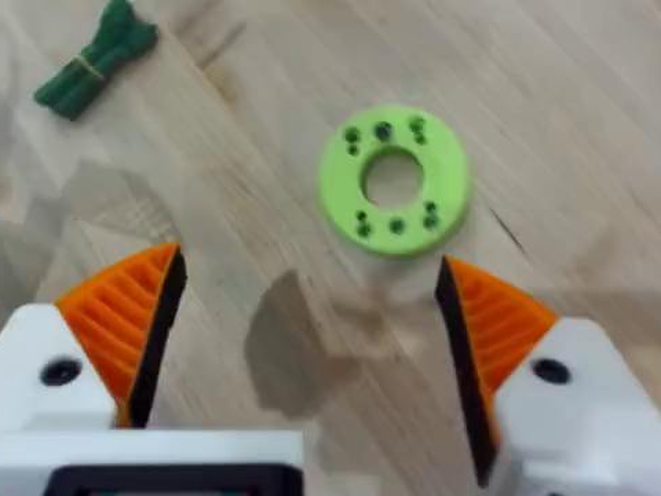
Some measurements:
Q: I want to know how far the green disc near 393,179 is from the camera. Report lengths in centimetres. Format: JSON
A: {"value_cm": 32.0}
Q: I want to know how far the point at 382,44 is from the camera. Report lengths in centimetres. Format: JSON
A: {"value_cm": 34.1}
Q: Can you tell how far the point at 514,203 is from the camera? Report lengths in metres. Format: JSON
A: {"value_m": 0.313}
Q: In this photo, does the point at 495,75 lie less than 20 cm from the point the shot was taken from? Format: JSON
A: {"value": false}
